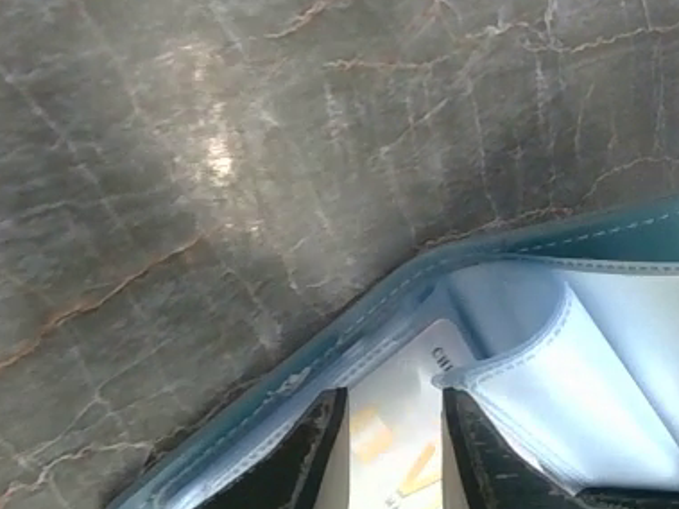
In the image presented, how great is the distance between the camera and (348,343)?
15.9cm

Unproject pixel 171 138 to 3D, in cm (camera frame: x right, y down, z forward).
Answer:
(-2.8, -1.9, 13.6)

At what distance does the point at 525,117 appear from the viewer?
0.538 feet

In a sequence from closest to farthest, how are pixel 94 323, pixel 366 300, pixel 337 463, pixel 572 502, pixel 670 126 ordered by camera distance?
pixel 572 502, pixel 337 463, pixel 94 323, pixel 366 300, pixel 670 126

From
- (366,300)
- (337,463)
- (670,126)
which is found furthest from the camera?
(670,126)

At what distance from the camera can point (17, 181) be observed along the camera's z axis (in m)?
0.128

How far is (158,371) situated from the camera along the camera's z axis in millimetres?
146

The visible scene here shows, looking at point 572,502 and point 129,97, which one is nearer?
point 572,502

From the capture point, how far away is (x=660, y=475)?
155 millimetres

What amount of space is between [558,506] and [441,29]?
0.097 meters

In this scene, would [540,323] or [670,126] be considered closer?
[540,323]

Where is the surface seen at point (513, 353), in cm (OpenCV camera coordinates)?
(3.3, 1.9, 14.6)

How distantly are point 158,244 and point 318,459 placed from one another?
0.055 m

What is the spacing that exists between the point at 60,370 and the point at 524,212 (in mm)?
99

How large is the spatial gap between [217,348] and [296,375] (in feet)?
0.057

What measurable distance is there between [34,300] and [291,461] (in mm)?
58

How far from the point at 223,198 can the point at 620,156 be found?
94 millimetres

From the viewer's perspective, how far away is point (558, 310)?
5.51 inches

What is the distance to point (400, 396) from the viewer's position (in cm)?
16.2

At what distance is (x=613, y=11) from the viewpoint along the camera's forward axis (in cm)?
16.6

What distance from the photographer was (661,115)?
179 millimetres

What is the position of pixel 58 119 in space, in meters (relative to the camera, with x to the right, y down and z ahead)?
(-0.044, -0.021, 0.128)

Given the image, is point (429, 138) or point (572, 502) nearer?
point (572, 502)
